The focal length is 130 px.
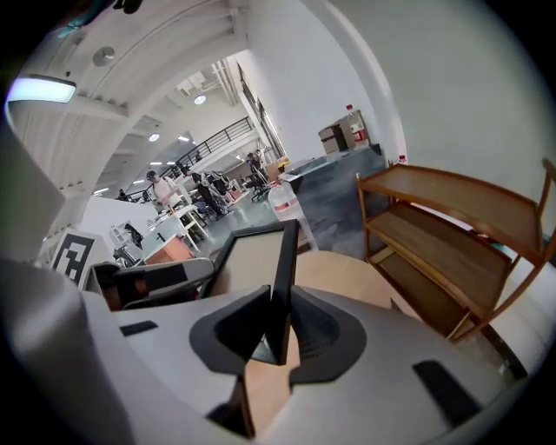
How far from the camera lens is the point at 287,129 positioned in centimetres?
184.9

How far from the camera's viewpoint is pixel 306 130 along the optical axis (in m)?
1.287

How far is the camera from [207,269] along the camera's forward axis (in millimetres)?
136

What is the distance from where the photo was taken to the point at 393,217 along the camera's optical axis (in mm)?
556

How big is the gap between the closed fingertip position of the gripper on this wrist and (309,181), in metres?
0.516

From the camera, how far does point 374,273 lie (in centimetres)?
39.3

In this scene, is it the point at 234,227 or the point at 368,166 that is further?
the point at 234,227

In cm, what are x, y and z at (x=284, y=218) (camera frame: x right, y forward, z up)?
(4.6, 162.3, 4.3)

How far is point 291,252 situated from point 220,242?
87.69 inches

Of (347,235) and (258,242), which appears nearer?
(258,242)

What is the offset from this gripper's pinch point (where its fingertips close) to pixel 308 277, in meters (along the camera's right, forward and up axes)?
(0.124, 0.412, -0.179)

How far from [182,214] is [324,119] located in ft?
7.711

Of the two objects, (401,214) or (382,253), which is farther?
(382,253)

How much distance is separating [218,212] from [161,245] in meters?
2.462

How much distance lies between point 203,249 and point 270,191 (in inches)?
63.98

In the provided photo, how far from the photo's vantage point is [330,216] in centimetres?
62.9

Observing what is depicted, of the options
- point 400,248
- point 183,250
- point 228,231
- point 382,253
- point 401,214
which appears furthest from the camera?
point 228,231

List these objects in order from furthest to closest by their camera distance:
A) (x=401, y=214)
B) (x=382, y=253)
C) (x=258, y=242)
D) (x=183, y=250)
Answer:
(x=183, y=250) → (x=382, y=253) → (x=401, y=214) → (x=258, y=242)

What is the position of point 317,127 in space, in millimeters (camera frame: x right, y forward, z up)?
(337, 1033, 871)

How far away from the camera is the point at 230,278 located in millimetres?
135

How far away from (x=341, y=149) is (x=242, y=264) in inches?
35.03

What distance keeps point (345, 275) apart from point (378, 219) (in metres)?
0.374

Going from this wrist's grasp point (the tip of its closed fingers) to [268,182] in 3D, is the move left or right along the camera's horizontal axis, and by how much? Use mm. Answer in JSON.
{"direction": "left", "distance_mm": 321}

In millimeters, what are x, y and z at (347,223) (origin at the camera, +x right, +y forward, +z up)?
(352, 655, -9)

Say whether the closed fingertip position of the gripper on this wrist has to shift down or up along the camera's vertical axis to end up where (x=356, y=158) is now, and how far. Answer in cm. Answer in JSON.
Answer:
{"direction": "up", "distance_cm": 34.9}

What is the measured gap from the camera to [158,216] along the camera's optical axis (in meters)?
1.786

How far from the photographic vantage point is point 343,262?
0.504m
